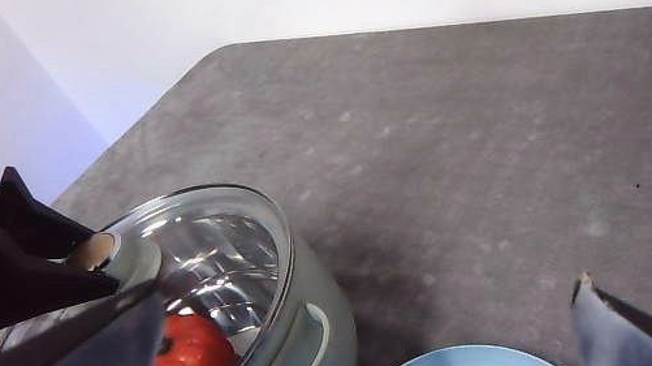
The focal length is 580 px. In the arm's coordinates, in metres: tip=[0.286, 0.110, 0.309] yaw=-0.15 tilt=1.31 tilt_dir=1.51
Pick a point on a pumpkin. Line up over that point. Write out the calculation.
Pumpkin: at (190, 358)
Where the gripper would land: below the image
Gap right in the image ≈ -0.194 m
Gap up in the image ≈ 0.164 m
Image right, in the arm's axes = (cos(yaw), sin(yaw)) = (cos(-0.15), sin(-0.15)) = (0.989, -0.149)
Image up, in the arm's axes = (-sin(yaw), cos(yaw)) = (0.149, 0.989)
Move = gap right × image right + gap up × image up = -0.194 × (0.989, -0.149) + 0.164 × (0.149, 0.989) = (-0.167, 0.191) m
Goal = tip + move = (0.286, 0.110) + (-0.167, 0.191) = (0.119, 0.301) m
Length of the move = √((-0.167)² + 0.191²) = 0.254 m
Lined up before moving (within 0.02 m)? 0.254 ≥ 0.02, so no
